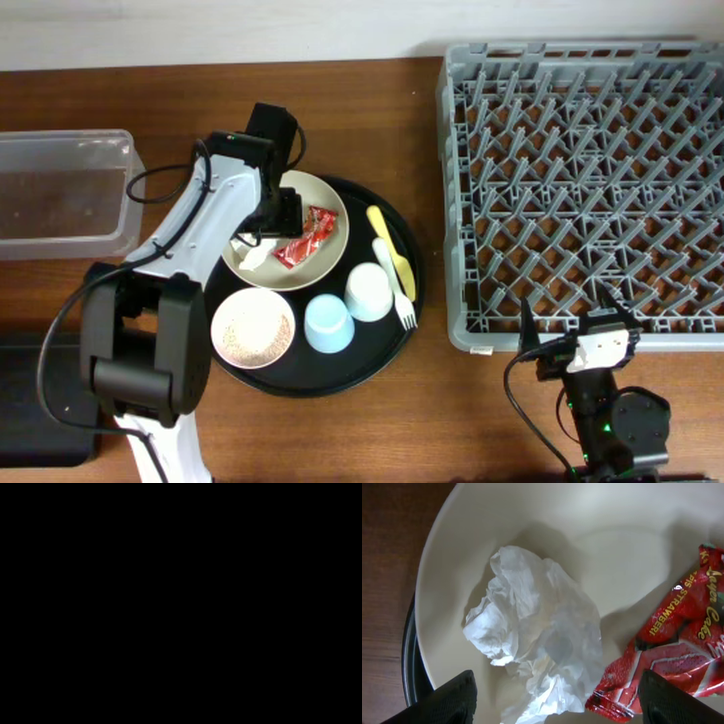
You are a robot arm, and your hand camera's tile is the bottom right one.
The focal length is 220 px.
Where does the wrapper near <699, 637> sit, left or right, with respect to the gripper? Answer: right
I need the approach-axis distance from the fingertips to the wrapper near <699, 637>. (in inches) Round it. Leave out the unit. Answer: 1
